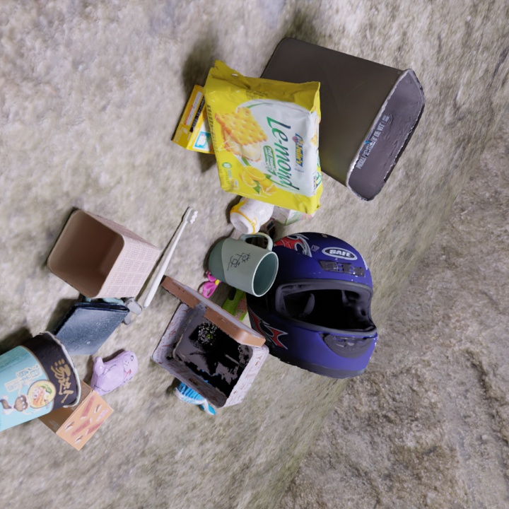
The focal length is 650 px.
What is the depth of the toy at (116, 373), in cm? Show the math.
Opposite edges: (92, 370), (137, 370)
Physical span ≈ 7.5 cm
Span in pixels = 137 − 92 = 45 px
Distance from the camera = focal length × physical span / span in pixels = 650 × 7.5 / 45 = 108.3 cm
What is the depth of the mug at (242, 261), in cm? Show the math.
Opposite edges: (206, 263), (279, 263)
Physical span ≈ 13.1 cm
Span in pixels = 279 − 206 = 73 px
Distance from the camera = focal length × physical span / span in pixels = 650 × 13.1 / 73 = 116.6 cm
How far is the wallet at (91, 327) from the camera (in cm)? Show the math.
Opposite edges: (115, 303), (70, 354)
Physical span ≈ 9.9 cm
Span in pixels = √((115 − 70)² + (354 − 303)²) = 68 px
Distance from the camera = focal length × physical span / span in pixels = 650 × 9.9 / 68 = 94.6 cm
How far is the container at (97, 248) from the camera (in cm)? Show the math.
Opposite edges: (57, 237), (144, 285)
Physical span ≈ 12.9 cm
Span in pixels = √((144 − 57)² + (285 − 237)²) = 99 px
Distance from the camera = focal length × physical span / span in pixels = 650 × 12.9 / 99 = 84.7 cm
